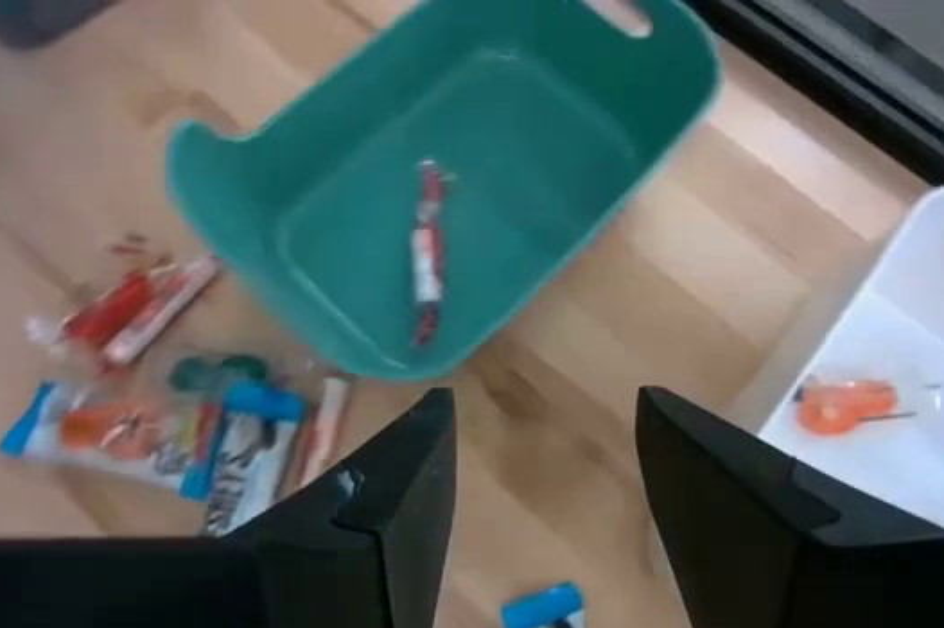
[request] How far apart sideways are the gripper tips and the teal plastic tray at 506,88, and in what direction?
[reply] 1.2 cm left, roughly.
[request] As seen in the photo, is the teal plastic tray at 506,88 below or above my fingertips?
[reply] The teal plastic tray at 506,88 appears above the fingertips in the photo.
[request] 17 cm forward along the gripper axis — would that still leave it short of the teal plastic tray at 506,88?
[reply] yes
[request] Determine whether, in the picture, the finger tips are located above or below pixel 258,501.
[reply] In the picture, the finger tips are above pixel 258,501.
